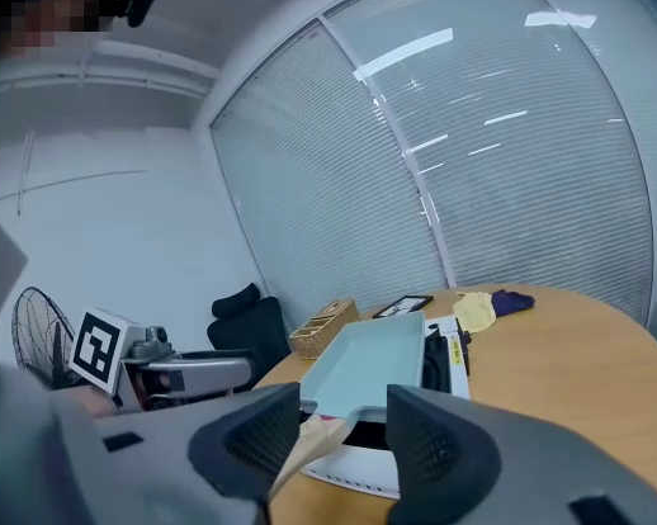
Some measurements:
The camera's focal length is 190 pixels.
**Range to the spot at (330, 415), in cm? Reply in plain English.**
The distance from the camera to the spot at (330, 415) is 15.5 centimetres.

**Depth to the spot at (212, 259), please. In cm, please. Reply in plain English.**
The z-distance from the camera to the spot at (212, 259) is 114.9 centimetres.

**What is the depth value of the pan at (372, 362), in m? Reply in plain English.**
The pan at (372, 362) sits 0.280 metres from the camera.

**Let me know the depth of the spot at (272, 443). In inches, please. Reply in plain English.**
The camera is separated from the spot at (272, 443) by 2.6 inches.

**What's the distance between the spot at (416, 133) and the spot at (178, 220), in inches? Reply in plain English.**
The direct distance between the spot at (416, 133) and the spot at (178, 220) works out to 54.1 inches.

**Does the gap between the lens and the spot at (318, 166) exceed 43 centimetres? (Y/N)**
Y

